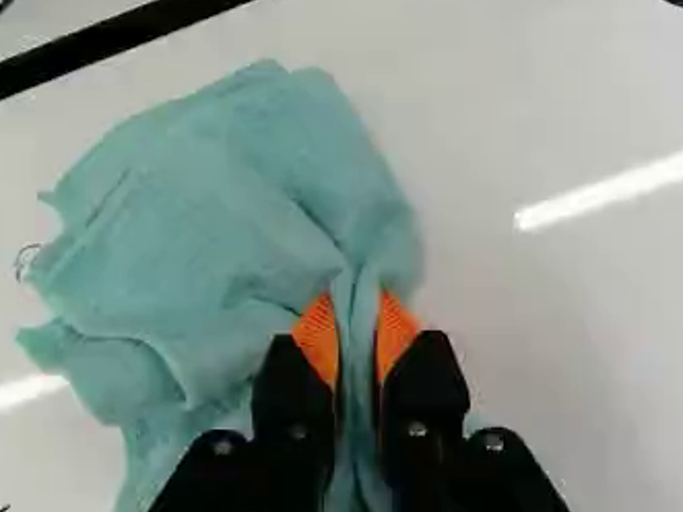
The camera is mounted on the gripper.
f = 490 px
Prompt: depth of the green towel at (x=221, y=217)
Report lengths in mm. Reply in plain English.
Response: Along the camera's viewing axis, the green towel at (x=221, y=217) is 217 mm out.

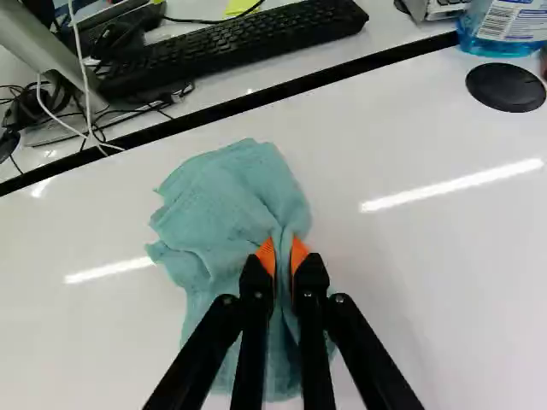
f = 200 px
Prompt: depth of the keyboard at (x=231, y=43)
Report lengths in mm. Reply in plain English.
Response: Along the camera's viewing axis, the keyboard at (x=231, y=43) is 319 mm out.

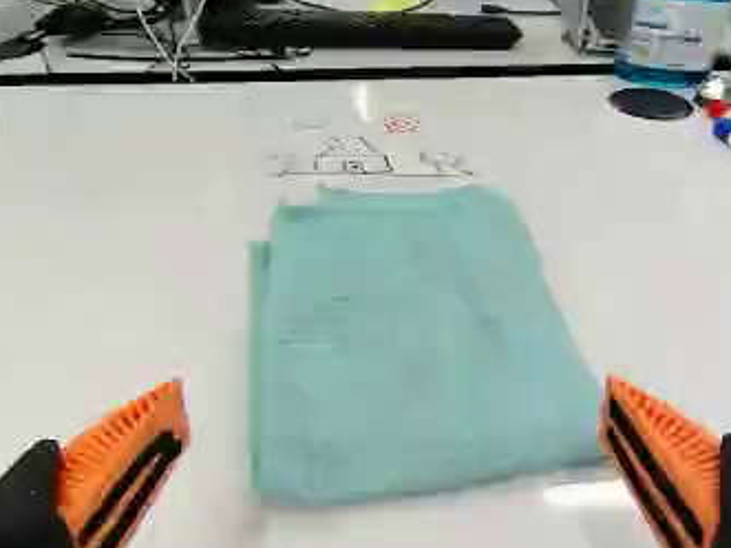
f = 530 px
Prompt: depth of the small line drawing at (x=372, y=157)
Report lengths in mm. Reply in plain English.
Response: Along the camera's viewing axis, the small line drawing at (x=372, y=157) is 509 mm out.

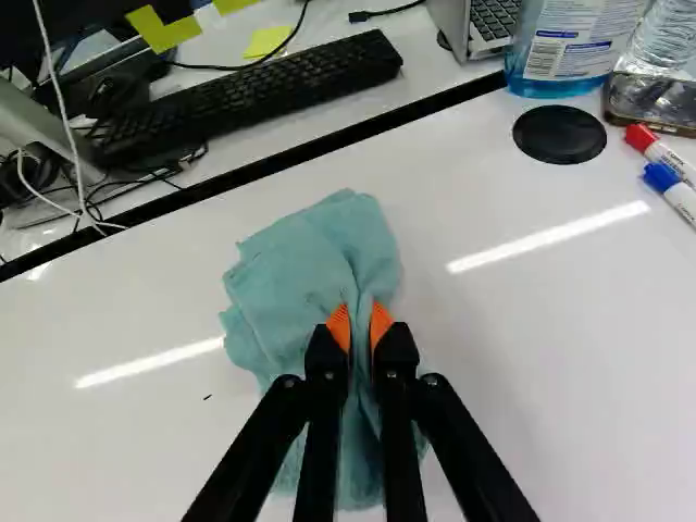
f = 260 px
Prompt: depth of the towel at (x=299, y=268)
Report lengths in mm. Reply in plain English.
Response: Along the camera's viewing axis, the towel at (x=299, y=268) is 210 mm out.

